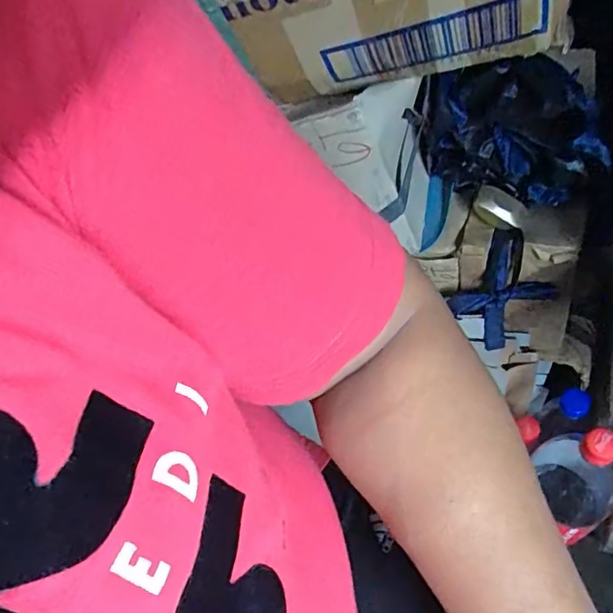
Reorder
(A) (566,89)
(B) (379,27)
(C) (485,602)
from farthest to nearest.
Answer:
(A) (566,89) > (B) (379,27) > (C) (485,602)

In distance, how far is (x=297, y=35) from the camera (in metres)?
0.41

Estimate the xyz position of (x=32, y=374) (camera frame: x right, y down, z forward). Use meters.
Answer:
(-0.060, 0.016, 0.129)

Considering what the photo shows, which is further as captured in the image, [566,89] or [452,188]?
[452,188]

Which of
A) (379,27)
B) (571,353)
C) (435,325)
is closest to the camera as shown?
(435,325)

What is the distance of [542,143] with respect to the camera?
47.9 centimetres

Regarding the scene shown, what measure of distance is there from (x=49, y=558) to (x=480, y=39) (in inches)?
16.33

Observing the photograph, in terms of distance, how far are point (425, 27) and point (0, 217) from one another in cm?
35.3

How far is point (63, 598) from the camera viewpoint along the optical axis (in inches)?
4.66

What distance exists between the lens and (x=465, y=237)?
49.7cm

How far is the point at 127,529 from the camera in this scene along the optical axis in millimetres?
130

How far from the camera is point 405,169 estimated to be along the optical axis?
504 mm

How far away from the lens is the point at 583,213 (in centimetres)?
49.3

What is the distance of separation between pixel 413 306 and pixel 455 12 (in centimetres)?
24.4

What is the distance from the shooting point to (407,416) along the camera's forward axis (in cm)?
22.4

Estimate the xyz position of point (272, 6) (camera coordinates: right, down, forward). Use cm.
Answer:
(-1.9, -19.7, 39.3)

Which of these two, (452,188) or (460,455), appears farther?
(452,188)

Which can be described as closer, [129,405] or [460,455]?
[129,405]

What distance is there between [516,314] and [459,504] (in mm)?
383

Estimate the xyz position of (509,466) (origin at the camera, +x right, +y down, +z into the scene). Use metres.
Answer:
(0.087, 0.069, 0.218)

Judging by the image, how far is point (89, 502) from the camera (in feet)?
0.41

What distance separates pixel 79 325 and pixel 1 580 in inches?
2.25
